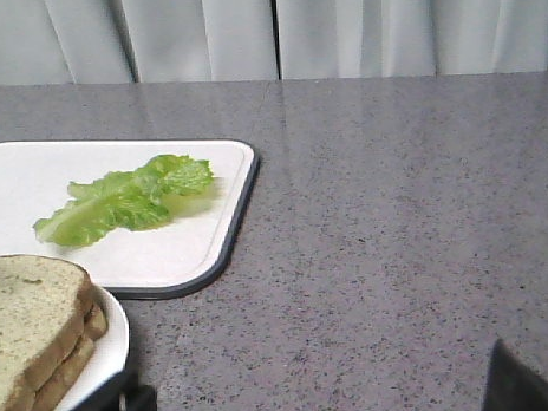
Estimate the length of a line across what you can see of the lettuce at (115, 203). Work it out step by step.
Real size ~ 14.9 cm
Edge pixels: (34, 229), (211, 174)
Size in pixels = sqrt((211 - 34)**2 + (229 - 174)**2) = 185 px
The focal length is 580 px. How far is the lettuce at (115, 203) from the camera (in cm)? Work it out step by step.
Distance from the camera = focal length * real size / size in pixels = 580 * 14.9 / 185 = 46.7 cm
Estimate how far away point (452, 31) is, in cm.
71.7
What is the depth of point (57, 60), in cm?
77.4
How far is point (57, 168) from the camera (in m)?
0.587
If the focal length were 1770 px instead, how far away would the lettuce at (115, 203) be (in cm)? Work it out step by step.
Distance from the camera = focal length * real size / size in pixels = 1770 * 14.9 / 185 = 142.6 cm
